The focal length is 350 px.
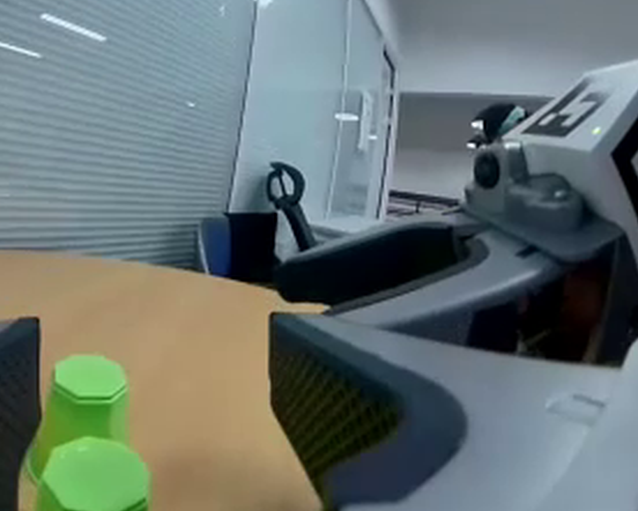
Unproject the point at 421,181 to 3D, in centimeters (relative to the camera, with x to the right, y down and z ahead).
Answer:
(129.4, -85.9, 451.7)

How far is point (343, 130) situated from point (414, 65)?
7.927 feet

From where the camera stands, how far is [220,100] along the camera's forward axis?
100.3 cm

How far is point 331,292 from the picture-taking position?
20.8 cm

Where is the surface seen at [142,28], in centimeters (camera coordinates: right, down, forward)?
(-39.4, -54.3, 64.2)

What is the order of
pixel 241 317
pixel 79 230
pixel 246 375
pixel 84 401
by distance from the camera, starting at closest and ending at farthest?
1. pixel 84 401
2. pixel 246 375
3. pixel 241 317
4. pixel 79 230

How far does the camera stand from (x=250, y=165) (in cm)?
125.5

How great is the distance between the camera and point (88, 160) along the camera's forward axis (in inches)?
24.59

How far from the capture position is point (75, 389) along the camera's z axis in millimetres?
172

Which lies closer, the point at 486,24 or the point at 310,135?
the point at 310,135

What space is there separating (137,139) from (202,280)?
0.40 m

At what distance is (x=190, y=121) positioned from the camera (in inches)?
35.52

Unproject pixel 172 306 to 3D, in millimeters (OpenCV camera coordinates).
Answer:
(-214, 86, 511)

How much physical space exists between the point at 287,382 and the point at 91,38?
79.1cm

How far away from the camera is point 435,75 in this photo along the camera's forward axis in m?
3.92

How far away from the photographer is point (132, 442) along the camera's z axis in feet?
0.79

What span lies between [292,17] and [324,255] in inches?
59.96

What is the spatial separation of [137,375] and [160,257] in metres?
0.69

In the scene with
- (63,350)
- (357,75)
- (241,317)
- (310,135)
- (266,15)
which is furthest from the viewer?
(357,75)

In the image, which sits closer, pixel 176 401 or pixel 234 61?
pixel 176 401

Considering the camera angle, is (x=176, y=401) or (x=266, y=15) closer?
(x=176, y=401)

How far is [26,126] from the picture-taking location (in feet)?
1.52

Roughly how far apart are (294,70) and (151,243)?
1.04m
